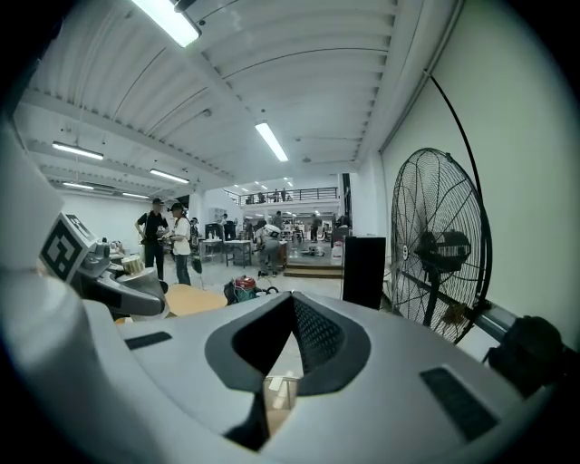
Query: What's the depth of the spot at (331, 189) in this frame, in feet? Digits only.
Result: 15.6
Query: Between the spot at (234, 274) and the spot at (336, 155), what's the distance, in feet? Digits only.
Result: 13.7
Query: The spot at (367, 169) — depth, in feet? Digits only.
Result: 9.5
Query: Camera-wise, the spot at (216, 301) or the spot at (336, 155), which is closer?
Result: spot at (216, 301)
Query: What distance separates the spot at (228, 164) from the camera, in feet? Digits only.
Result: 10.9
